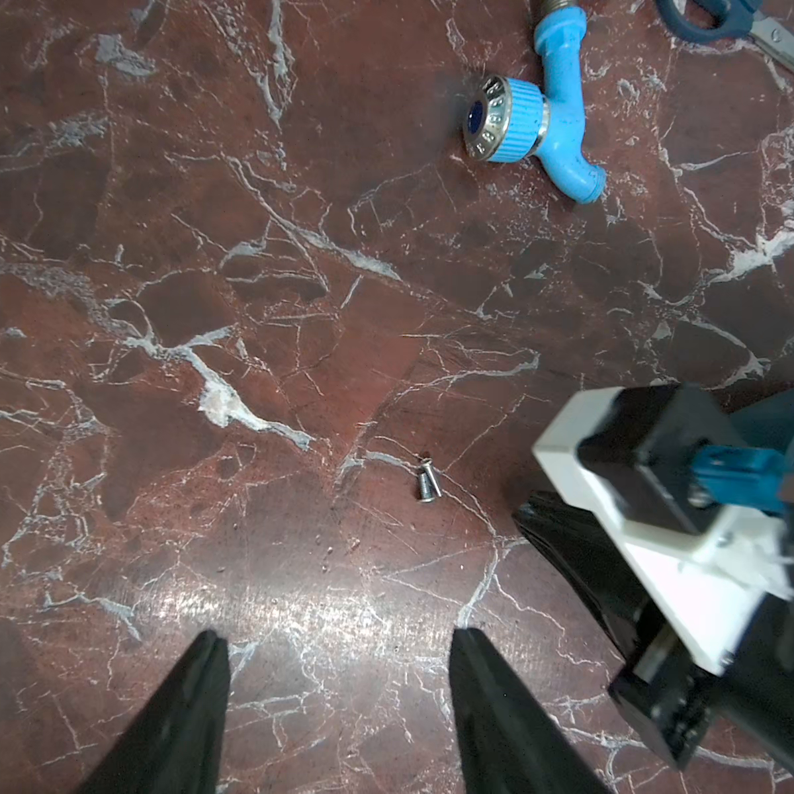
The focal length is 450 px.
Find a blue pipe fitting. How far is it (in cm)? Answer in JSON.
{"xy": [522, 122], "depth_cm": 23.4}
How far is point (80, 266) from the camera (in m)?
0.24
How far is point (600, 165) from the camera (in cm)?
28.1
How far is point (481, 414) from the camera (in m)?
0.27
